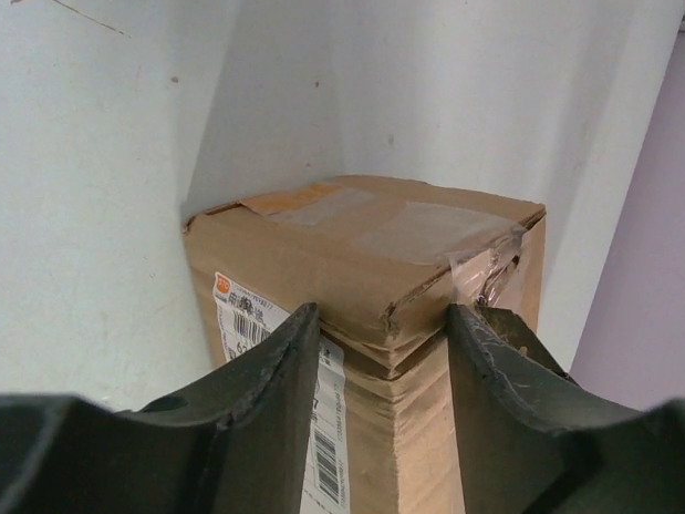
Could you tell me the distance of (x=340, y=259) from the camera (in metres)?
0.145

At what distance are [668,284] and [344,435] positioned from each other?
71.1cm

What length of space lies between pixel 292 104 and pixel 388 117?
0.229 feet

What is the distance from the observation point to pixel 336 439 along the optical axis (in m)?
0.159

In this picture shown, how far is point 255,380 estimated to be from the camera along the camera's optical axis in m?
0.089

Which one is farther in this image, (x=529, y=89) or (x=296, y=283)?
(x=529, y=89)

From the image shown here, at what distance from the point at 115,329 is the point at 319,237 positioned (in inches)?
3.75

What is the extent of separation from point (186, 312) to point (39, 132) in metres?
0.089

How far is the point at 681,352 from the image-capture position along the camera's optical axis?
648mm

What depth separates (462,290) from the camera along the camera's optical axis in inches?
5.60

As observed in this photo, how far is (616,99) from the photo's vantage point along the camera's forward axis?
0.539 metres

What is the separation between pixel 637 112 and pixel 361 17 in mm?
548

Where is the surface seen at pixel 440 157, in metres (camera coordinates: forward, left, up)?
(0.319, -0.068, 0.067)

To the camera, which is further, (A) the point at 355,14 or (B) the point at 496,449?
(A) the point at 355,14

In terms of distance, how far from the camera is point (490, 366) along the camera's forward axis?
0.091 metres

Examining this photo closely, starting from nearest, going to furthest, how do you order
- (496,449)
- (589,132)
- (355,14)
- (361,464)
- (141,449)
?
(141,449) < (496,449) < (361,464) < (355,14) < (589,132)

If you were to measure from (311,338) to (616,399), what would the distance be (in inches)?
29.36

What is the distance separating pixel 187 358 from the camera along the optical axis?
0.737 ft

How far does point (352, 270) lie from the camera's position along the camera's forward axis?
0.138 meters

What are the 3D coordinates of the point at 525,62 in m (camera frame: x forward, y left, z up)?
(0.364, -0.145, 0.155)

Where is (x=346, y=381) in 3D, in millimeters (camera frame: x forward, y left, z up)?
(144, -2, -38)

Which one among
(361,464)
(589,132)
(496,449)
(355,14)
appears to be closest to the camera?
(496,449)
